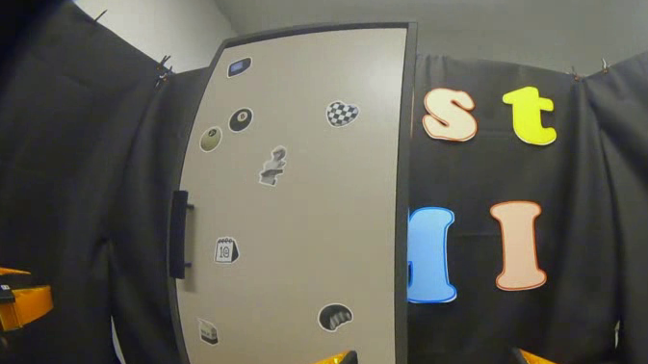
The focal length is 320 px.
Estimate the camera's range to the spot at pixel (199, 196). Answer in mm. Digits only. 455
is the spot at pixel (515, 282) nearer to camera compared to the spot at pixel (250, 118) nope
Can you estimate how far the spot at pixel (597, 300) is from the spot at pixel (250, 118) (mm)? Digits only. 1083
